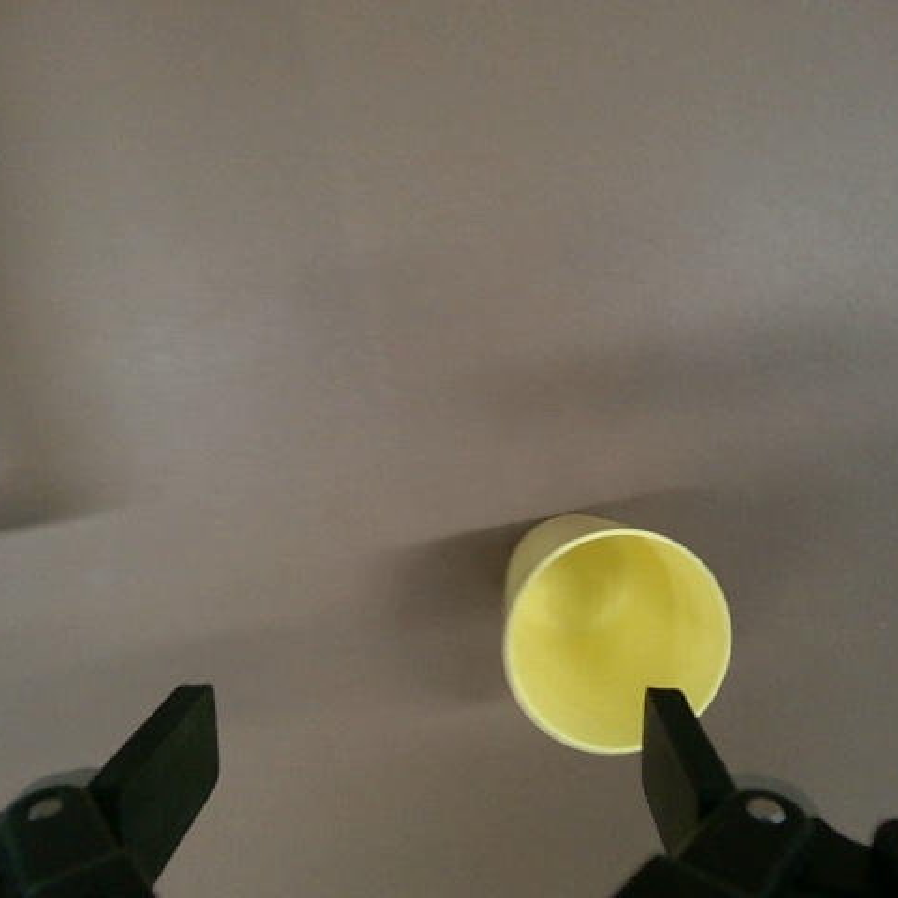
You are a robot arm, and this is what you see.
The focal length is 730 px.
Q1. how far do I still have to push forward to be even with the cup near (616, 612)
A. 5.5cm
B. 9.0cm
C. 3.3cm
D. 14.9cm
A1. D. 14.9cm

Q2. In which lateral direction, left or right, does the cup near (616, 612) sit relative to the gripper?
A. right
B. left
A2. A. right

